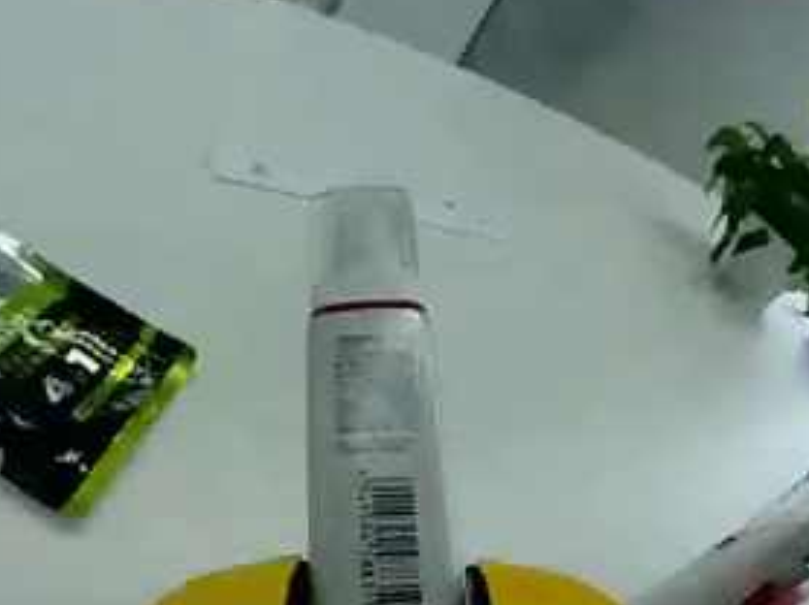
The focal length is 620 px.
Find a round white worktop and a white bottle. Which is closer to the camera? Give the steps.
Round white worktop: pixel (24, 85), depth ≈ 42.4 cm
White bottle: pixel (373, 434), depth ≈ 11.9 cm
Comparison: 11.9 < 42.4
Closer: white bottle
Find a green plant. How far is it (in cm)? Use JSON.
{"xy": [801, 205], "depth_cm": 77.2}
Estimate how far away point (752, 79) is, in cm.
227.4
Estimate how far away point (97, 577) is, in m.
0.201
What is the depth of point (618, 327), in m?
0.588
